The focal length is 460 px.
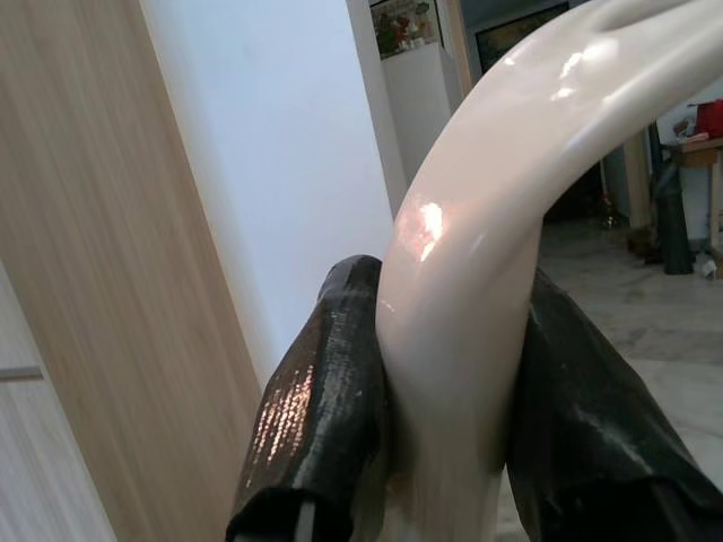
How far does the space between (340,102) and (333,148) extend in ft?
0.282

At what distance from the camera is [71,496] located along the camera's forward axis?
76.8 cm

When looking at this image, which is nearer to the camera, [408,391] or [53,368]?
[408,391]

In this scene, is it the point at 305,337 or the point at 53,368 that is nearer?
the point at 305,337

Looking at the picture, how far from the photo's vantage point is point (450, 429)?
63 millimetres

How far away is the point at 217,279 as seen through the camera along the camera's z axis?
103.3 centimetres

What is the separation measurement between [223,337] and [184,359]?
0.119 meters

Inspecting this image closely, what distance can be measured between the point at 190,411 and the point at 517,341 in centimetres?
96.9

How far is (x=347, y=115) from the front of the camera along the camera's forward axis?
0.856 meters

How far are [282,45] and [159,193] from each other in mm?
376

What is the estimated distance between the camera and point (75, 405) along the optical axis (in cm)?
71.2

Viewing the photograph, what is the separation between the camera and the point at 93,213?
0.796 meters

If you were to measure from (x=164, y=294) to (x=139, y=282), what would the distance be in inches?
2.23

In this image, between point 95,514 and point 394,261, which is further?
point 95,514

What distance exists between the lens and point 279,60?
0.864 meters

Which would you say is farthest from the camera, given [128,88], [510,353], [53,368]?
[128,88]

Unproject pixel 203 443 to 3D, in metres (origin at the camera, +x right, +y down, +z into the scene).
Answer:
(-0.324, 0.370, 0.933)

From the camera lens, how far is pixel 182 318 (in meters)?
0.925

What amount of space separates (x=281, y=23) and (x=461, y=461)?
3.019 ft

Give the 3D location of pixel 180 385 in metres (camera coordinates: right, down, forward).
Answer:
(-0.358, 0.243, 0.898)

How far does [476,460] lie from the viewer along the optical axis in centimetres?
6.7

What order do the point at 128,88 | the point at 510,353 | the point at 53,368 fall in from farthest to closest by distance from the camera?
1. the point at 128,88
2. the point at 53,368
3. the point at 510,353

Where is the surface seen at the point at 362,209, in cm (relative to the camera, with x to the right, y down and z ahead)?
(0.1, -10.6, 90.6)
